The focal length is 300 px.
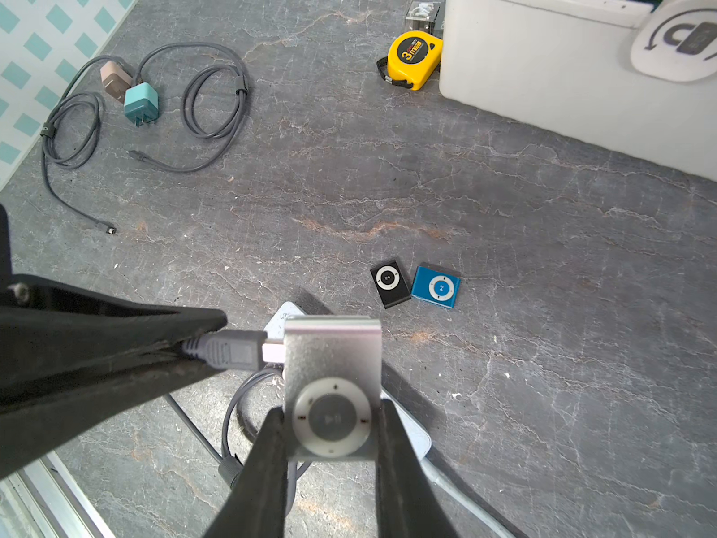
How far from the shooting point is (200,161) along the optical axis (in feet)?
1.270

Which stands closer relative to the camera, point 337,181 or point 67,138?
point 337,181

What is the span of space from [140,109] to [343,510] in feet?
1.739

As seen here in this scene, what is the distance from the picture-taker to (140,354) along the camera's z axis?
0.083 m

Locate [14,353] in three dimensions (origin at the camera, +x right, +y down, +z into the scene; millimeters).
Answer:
(-78, 18, 60)

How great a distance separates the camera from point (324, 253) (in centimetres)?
33.5

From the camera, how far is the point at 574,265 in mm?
302

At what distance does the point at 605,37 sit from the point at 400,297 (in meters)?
0.230

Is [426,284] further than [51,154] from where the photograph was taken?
No

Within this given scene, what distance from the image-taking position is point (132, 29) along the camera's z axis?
18.63 inches

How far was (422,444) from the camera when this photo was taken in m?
0.257

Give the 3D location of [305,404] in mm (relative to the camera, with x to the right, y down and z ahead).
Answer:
(-16, 36, 86)

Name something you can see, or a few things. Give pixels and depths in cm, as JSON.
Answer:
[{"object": "black player", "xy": [389, 282], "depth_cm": 31.1}, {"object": "blue player", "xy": [436, 286], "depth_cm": 30.0}, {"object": "yellow tape measure", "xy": [415, 58], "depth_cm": 34.6}]

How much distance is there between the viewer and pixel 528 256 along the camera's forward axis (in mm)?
308

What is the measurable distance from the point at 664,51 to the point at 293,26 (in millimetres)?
408

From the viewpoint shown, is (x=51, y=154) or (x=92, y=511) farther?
(x=51, y=154)

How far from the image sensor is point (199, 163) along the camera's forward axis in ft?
1.270

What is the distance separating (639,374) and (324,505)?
11.30 inches
